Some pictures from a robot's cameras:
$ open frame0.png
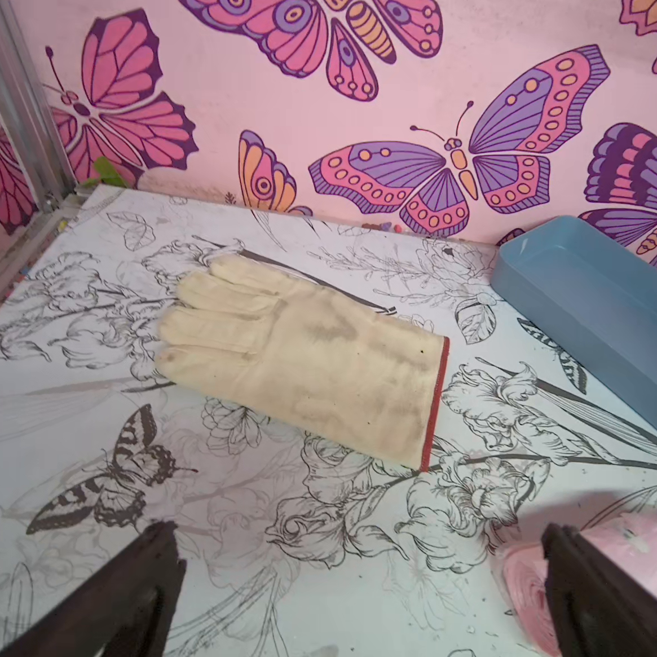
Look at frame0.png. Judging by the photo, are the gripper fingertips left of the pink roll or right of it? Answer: left
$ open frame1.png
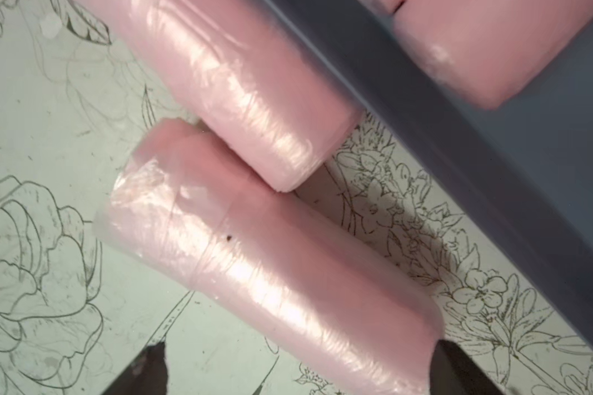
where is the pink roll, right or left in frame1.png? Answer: left
